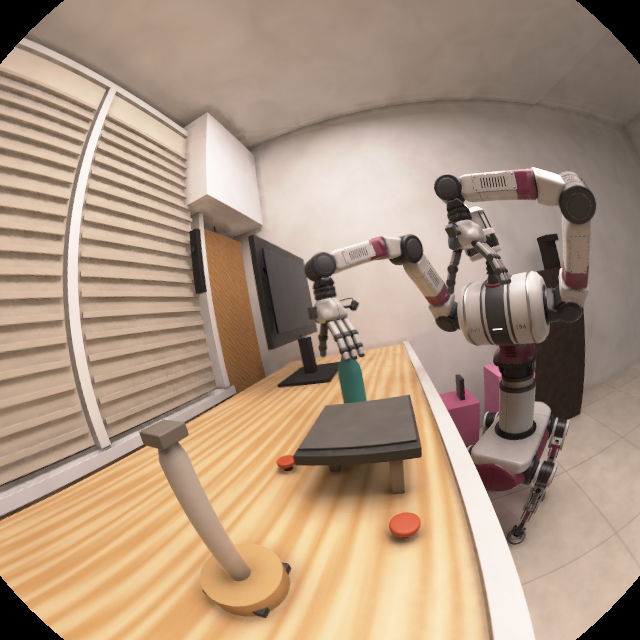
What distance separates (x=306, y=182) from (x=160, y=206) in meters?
1.234

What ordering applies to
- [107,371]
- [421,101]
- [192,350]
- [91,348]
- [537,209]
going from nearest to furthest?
[91,348] < [107,371] < [192,350] < [537,209] < [421,101]

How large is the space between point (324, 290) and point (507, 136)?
8.181 feet

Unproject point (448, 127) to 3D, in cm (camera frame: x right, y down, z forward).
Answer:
(114.9, -172.1, 152.0)

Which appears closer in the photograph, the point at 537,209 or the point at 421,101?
the point at 537,209

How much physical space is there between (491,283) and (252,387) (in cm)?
125.6

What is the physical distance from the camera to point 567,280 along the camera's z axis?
0.410m

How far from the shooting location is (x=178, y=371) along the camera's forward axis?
1139 mm

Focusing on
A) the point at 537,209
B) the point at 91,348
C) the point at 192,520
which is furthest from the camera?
the point at 537,209

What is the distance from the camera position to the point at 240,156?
1743 millimetres

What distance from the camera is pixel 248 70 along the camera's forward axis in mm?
1054

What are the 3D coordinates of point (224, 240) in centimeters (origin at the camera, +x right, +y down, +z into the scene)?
(-75.7, -63.0, 178.8)

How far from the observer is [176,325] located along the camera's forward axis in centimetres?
116.1

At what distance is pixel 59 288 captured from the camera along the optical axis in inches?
21.83

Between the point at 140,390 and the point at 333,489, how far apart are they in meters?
0.946

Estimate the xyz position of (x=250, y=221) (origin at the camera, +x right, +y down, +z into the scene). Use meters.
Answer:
(-0.572, -0.811, 1.869)

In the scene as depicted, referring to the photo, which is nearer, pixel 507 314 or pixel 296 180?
pixel 507 314

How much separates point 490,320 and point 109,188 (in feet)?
5.560

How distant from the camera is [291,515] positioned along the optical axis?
32.5 cm

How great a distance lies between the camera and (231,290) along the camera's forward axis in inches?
70.69

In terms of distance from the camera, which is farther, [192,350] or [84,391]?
[192,350]

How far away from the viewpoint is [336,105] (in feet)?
5.285

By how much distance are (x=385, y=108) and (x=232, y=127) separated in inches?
55.72
